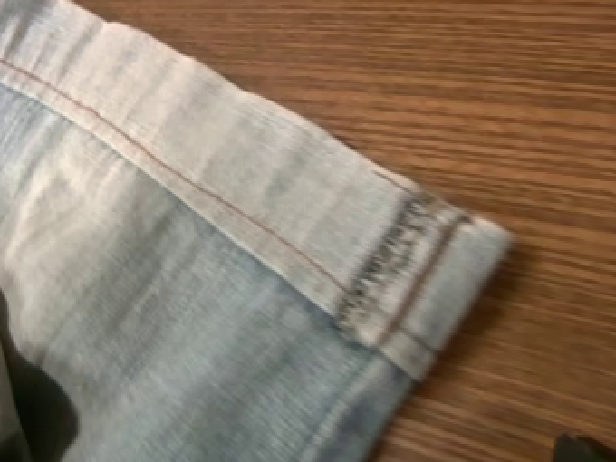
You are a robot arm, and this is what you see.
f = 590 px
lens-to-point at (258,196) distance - 147 mm
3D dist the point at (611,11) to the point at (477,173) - 48 mm
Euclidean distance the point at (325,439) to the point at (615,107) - 92 mm
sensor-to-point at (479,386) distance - 114 mm
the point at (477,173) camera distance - 130 mm
